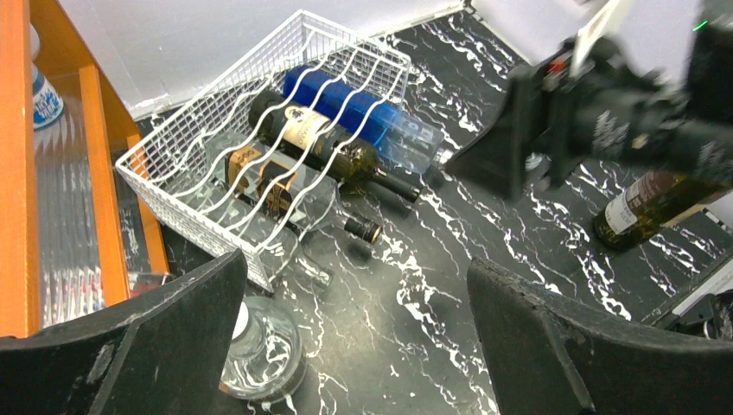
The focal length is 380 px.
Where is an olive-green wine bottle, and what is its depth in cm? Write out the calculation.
Position in the image: (660, 201)
Opposite edges: (641, 177), (670, 226)
Apparent size = √((670 − 641)² + (226 − 177)²) = 57 px
Physical size ≈ 7.7 cm
Depth = focal length × physical size / apparent size = 380 × 7.7 / 57 = 51.3 cm
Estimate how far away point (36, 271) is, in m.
0.222
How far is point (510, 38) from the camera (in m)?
0.839
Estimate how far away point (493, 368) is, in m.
0.120
